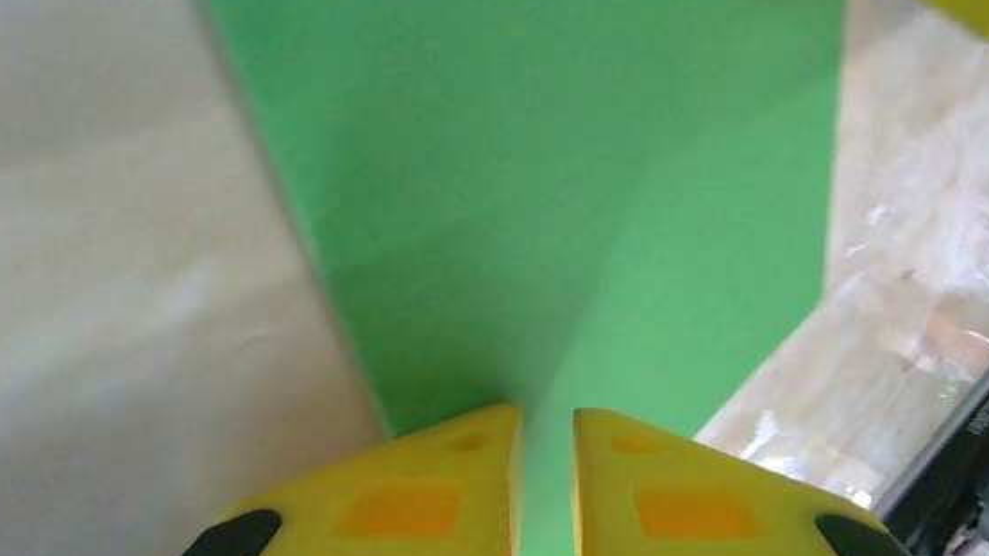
Operator: Project the fingertip-to-green sheet at pixel [528, 31] vector onto the approach axis: how long is it? (in m)
Robot: 0.006
Operator: Gripper-to-green sheet at pixel [528, 31] alignment offset, please. (in m) Positive means left and down.
Robot: 0.002, -0.053
